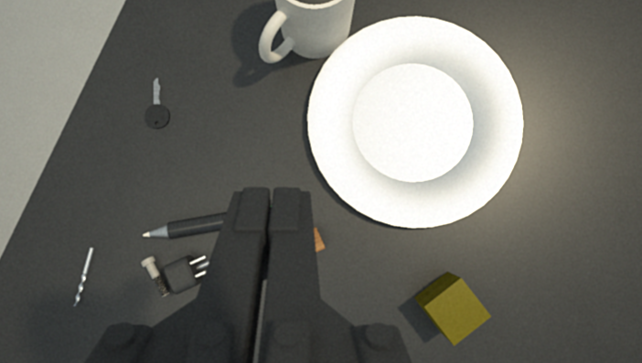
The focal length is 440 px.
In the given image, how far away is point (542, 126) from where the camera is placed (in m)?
0.437

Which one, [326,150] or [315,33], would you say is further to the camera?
[326,150]

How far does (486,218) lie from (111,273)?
0.367 meters

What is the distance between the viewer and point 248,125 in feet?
1.428

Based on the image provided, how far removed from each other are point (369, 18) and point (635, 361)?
0.412 meters

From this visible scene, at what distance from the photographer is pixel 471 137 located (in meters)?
0.432

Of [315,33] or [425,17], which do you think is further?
[425,17]

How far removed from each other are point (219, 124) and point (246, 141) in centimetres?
3.1

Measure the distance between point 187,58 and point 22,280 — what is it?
10.60 inches

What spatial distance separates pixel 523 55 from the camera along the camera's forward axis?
44.2 cm

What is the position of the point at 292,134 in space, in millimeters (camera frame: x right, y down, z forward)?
(-29, -46, 435)

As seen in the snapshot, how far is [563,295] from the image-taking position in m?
0.427

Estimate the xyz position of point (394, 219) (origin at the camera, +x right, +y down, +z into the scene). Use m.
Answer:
(0.069, 0.036, 0.416)

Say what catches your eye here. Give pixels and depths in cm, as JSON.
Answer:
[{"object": "bolt", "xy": [155, 274], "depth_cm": 41.6}, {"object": "plate", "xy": [414, 122], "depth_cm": 43.3}, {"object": "block", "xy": [452, 307], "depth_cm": 38.5}, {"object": "key", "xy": [157, 110], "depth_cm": 43.2}, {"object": "marker", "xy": [189, 227], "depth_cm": 41.2}, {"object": "charger", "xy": [184, 273], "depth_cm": 39.9}]

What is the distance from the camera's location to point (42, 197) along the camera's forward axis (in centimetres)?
42.9

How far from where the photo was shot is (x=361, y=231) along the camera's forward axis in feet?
1.409

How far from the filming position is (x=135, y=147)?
17.05 inches
